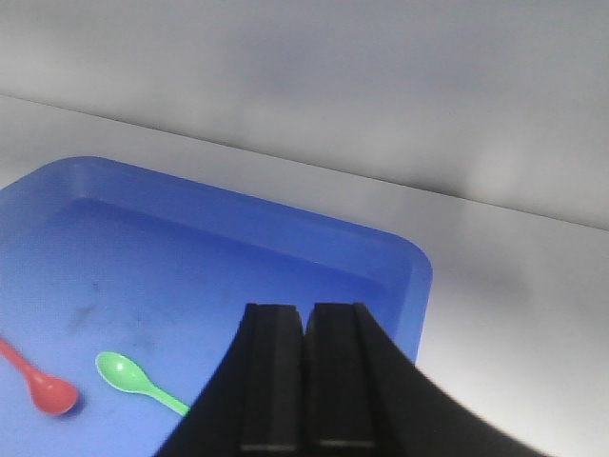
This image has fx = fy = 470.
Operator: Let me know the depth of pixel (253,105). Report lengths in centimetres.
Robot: Depth: 49.4 cm.
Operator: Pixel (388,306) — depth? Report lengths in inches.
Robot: 12.8 in, roughly.
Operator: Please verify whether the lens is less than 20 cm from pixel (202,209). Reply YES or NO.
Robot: NO
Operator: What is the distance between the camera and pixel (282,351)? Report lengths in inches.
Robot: Approximately 3.8 in.
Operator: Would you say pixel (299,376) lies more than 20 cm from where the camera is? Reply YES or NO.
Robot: NO
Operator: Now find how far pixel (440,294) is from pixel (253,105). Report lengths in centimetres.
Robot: About 27.3 cm apart.
